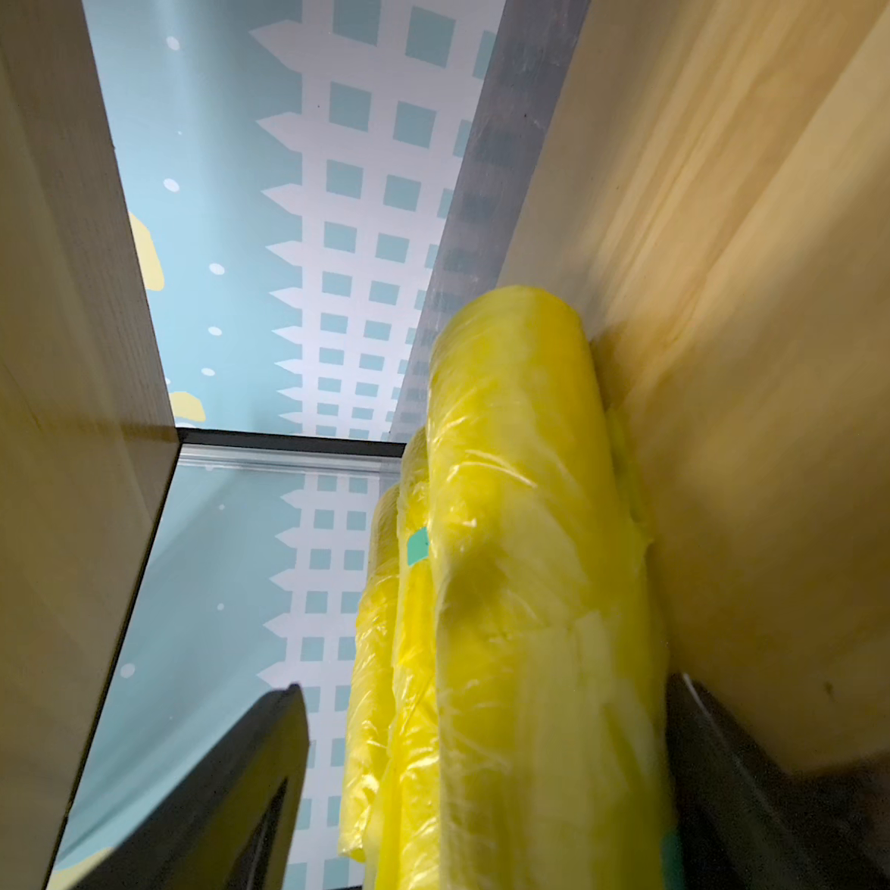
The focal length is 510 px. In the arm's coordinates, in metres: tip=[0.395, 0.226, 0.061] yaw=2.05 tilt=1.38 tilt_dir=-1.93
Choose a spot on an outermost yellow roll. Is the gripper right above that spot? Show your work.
Outermost yellow roll: pixel (517, 551)
Going straight down, the gripper lands at: (672, 723)
Offset right in the image ≈ 0.015 m, ignoring height (the point only appears left of the landing spot because of the viewpoint)
Offset up in the image ≈ 0.029 m
Image right, in the arm's axes = (cos(yaw), sin(yaw)) = (cos(2.05), sin(2.05)) = (-0.461, 0.887)
Image up, in the arm's axes = (-sin(yaw), cos(yaw)) = (-0.887, -0.461)
Move = offset right × image right + offset up × image up = 0.015 × (-0.461, 0.887) + 0.029 × (-0.887, -0.461) = (-0.033, 0.000) m
Goal = tip + move = (0.395, 0.226) + (-0.033, 0.000) = (0.362, 0.226) m
Length of the move = √((-0.033)² + 0.000²) = 0.033 m
Lined up (within 0.02 m)? 0.033 ≥ 0.02, so no
